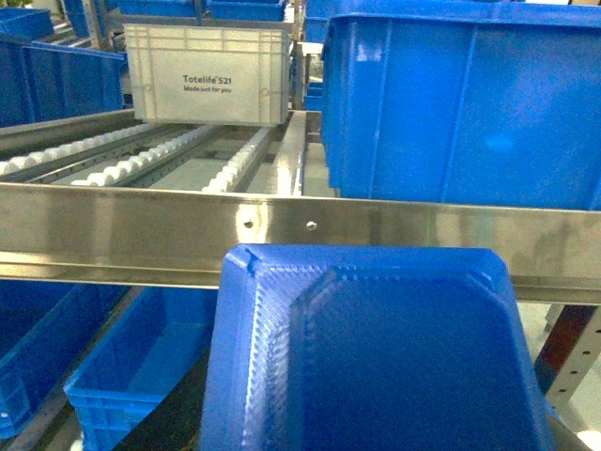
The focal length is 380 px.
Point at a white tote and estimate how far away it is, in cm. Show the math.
Pixel: (208, 74)
Edge pixels: (130, 72), (287, 78)
Size in the image = sqrt((287 - 130)^2 + (78 - 72)^2) = 157 px
True size ≈ 37.5 cm
Distance = focal length * true size / size in the image = 380 * 37.5 / 157 = 90.8 cm
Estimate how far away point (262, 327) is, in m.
0.07
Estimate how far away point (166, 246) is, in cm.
35.2
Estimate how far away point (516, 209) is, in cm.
32.7
